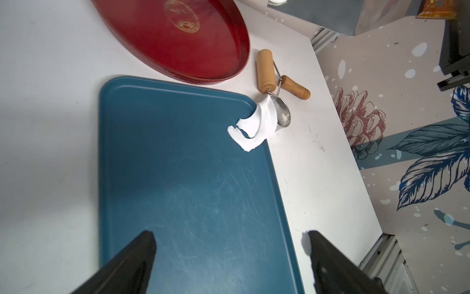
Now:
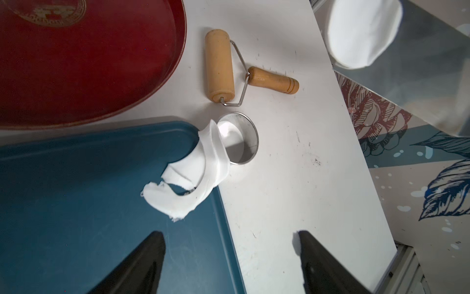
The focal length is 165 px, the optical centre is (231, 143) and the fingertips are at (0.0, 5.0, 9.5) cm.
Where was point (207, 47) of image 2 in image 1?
[259, 59]
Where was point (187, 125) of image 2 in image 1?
[249, 99]
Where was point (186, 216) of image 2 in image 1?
[250, 151]
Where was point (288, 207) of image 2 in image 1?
[305, 172]
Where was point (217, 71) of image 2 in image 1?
[267, 71]
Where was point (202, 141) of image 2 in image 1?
[261, 107]
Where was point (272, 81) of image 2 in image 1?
[295, 87]
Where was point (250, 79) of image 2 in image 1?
[282, 82]
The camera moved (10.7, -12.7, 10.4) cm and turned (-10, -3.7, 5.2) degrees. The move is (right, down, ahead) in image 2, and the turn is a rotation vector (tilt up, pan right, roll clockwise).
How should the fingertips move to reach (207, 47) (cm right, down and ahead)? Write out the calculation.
Same point in image 1: (259, 59)
Lens distortion: small
Without the rotation = (259, 59) rotated by (10, 3.7, -5.2) degrees = (264, 14)
Parallax in x = 264 − 207 = 57 px
Pixels from centre = 264 − 231 = 33 px
Depth = (focal length × move right − pixels from centre × move ahead) / parallax = (165 × 10.7 − 33 × 10.4) / 57 = (1765.5 − 343.2) / 57 = 1422.3 / 57 = 25.0 cm
Right of the camera ≈ -3.7 cm
Down from the camera ≈ -13.6 cm
From the fingertips = (right, down, depth) − fingertips = (-3.7, -13.6, 25.0) − (0.0, 5.0, 9.5) = (-3.7, -18.6, 15.5) cm
Is that point where the fingertips would close? no
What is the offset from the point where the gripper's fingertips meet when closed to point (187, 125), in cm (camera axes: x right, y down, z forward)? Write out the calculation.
Same point in image 1: (249, 99)
Lens distortion: small
Without the rotation = (249, 99) rotated by (10, 3.7, -5.2) degrees = (256, 64)
Parallax in x = 256 − 187 = 69 px
Pixels from centre = 256 − 231 = 25 px
Depth = (focal length × move right − pixels from centre × move ahead) / parallax = (165 × 10.7 − 25 × 10.4) / 69 = (1765.5 − 260) / 69 = 1505.5 / 69 = 21.8 cm
Right of the camera = (x − centre x) × depth / focal length = (187 − 231) × 21.8 / 165 = -5.8 cm
Down from the camera = (y − centre y) × depth / focal length = (125 − 143) × 21.8 / 165 = -2.4 cm
From the fingertips = (right, down, depth) − fingertips = (-5.8, -2.4, 21.8) − (0.0, 5.0, 9.5) = (-5.8, -7.4, 12.3) cm
Is that point where the fingertips would close? no
